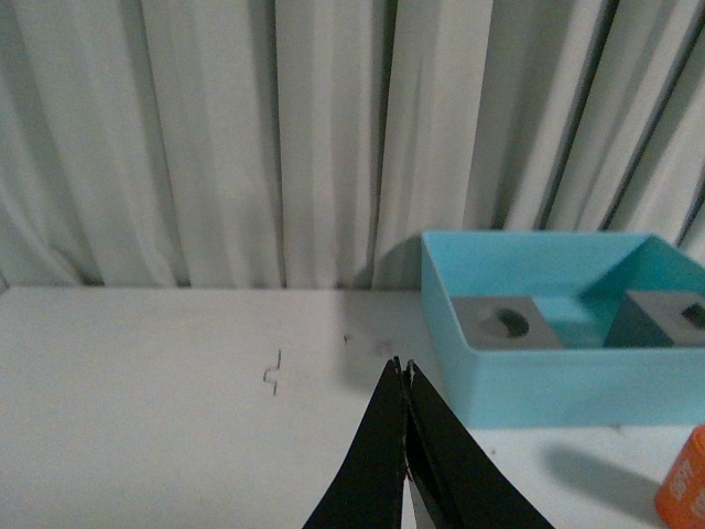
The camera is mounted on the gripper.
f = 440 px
<question>By how much, and which way, is the gray cube @ 505,322 off to the side of the gripper? Measure in inches.</question>
<answer>5.8 in right</answer>
<question>If the end effector should aim straight at the orange cylinder @ 681,493, what in-plane move is needed? Measure in inches.</question>
<answer>9.5 in right, 9.5 in down</answer>
<question>Give the depth of the gray cube @ 505,322 relative to the camera. Measure in inches.</question>
<answer>17.7 in</answer>
